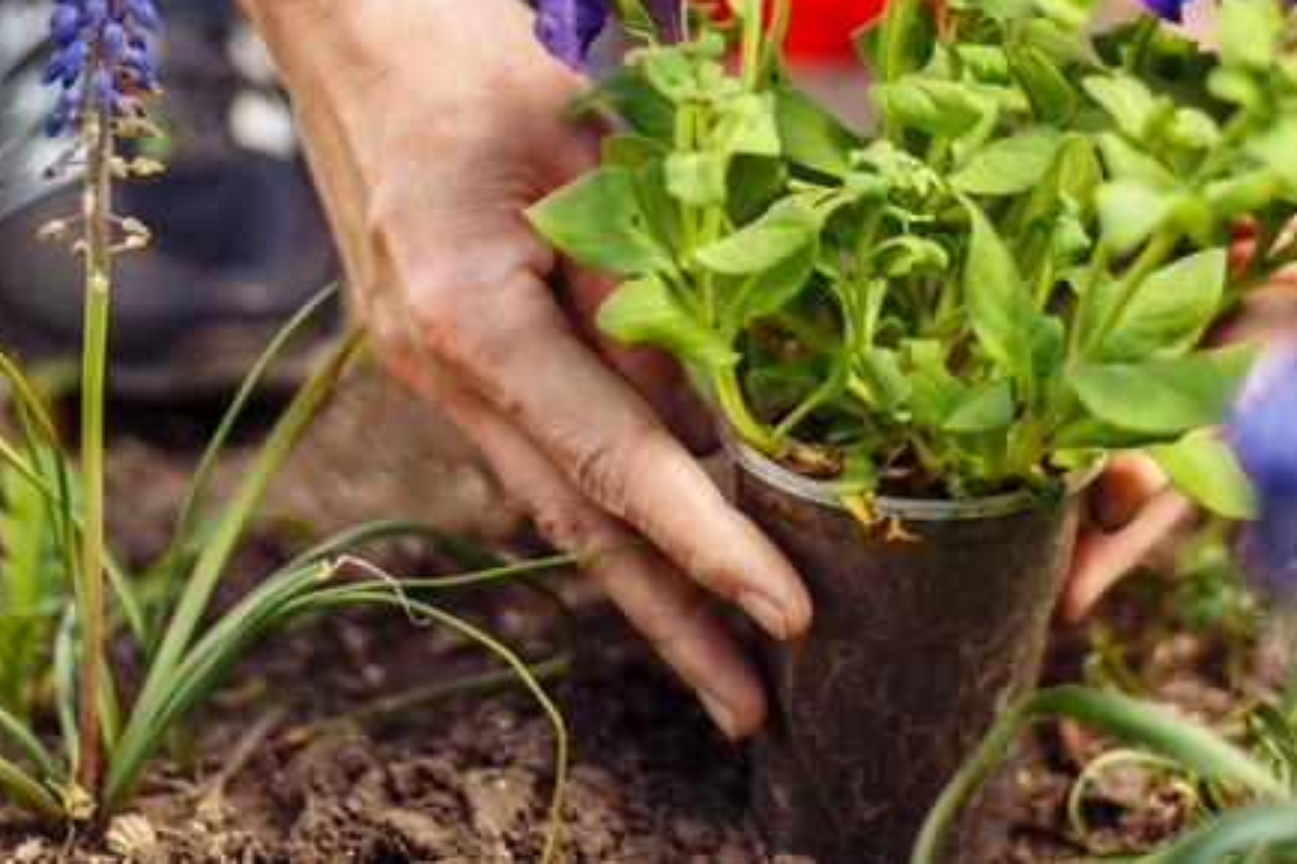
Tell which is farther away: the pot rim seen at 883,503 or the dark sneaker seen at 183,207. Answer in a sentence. Looking at the pot rim seen at 883,503 and the dark sneaker seen at 183,207, the one further back is the dark sneaker.
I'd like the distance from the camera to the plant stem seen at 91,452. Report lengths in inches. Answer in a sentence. The plant stem seen at 91,452 appears at a camera distance of 28.6 inches.
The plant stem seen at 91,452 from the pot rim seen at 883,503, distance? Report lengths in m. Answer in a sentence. Measured in 3D, the distance from the plant stem seen at 91,452 to the pot rim seen at 883,503 is 0.178 meters.
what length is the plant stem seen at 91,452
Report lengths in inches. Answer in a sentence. The estimated length of the plant stem seen at 91,452 is 5.9 inches.
